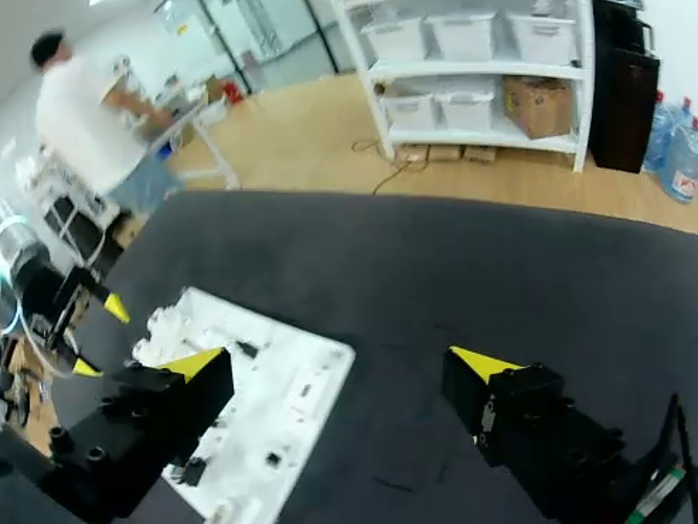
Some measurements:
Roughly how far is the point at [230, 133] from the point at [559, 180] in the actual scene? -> 2969 mm
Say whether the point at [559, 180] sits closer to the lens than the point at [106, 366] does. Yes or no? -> no
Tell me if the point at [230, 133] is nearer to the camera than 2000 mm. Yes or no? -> no
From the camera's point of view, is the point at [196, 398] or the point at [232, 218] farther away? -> the point at [232, 218]
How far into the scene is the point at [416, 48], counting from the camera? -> 1078 mm
